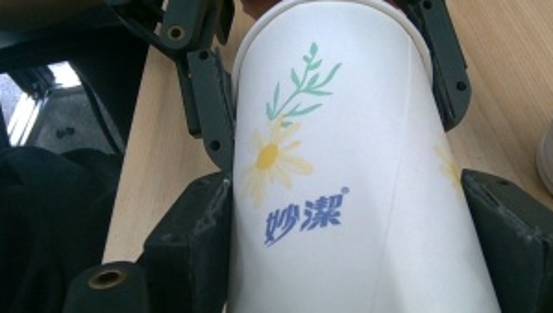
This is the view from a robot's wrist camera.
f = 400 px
Query: The spot at 147,223 — depth?
Result: 22.6 cm.
Query: What depth would a depth sensor at the camera report for the spot at 479,110?
Result: 23.3 cm.
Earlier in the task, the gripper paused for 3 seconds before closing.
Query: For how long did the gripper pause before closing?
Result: 3 seconds
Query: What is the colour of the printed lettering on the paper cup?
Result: Dark blue
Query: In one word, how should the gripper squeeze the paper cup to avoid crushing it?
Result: Gently
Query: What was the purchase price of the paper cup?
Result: The photo cannot tell.
